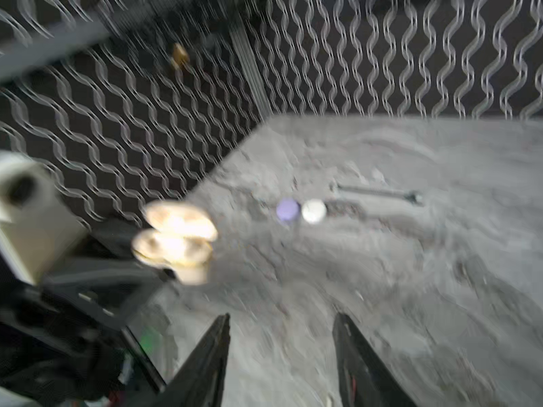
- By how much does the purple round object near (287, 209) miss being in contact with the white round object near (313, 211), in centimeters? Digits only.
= 1.2
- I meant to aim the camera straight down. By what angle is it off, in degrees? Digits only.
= 49
